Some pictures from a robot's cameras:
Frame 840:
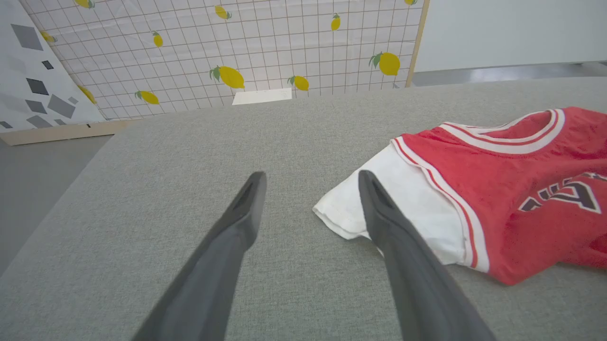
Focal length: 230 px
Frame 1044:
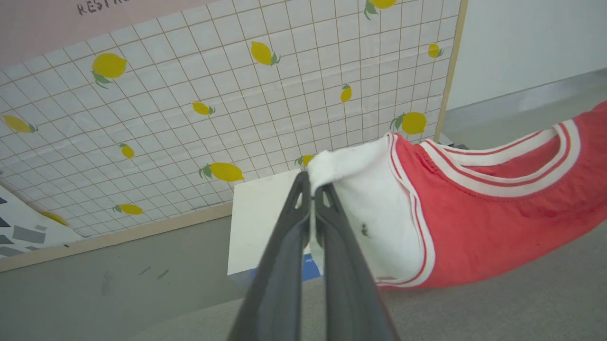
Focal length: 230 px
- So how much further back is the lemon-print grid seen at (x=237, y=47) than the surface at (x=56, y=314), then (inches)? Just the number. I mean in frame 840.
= 24.1
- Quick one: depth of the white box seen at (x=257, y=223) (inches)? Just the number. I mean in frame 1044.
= 24.1
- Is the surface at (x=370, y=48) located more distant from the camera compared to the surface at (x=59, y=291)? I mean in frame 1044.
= no
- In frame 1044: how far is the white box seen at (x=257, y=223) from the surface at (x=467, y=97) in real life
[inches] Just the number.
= 37.2
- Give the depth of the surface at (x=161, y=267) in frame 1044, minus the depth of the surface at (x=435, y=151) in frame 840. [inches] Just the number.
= 18.7
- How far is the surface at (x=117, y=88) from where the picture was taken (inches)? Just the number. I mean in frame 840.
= 33.7
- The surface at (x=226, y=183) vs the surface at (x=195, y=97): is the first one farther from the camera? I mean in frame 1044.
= yes
